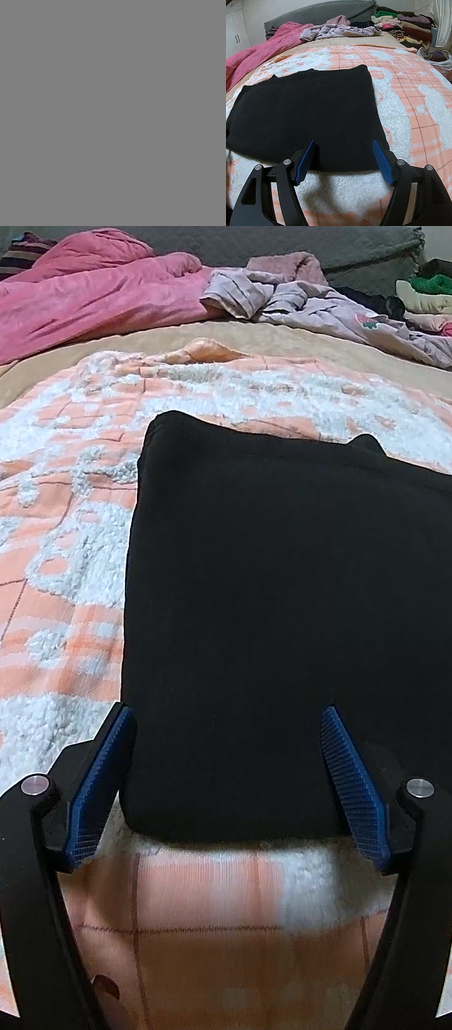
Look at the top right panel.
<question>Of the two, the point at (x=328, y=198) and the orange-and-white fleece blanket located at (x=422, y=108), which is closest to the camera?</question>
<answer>Measured from the camera, the closer of the point at (x=328, y=198) and the orange-and-white fleece blanket located at (x=422, y=108) is the point at (x=328, y=198).</answer>
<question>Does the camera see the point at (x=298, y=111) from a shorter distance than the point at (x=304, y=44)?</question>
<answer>Yes.</answer>
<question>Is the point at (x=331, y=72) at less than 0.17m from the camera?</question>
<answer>No.</answer>
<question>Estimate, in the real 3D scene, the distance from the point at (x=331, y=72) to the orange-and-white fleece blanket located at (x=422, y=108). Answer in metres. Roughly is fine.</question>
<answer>Measured point to point, the point at (x=331, y=72) and the orange-and-white fleece blanket located at (x=422, y=108) are 0.22m apart.</answer>
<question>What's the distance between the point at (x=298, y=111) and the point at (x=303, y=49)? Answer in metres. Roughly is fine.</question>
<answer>The vector from the point at (x=298, y=111) to the point at (x=303, y=49) has a length of 0.61m.</answer>
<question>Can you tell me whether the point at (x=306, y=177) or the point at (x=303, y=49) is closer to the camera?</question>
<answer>Of the point at (x=306, y=177) and the point at (x=303, y=49), the camera is closer to the point at (x=306, y=177).</answer>
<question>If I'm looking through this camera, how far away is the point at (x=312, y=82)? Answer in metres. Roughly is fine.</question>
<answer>From where the picture was taken, the point at (x=312, y=82) is about 0.23m away.</answer>
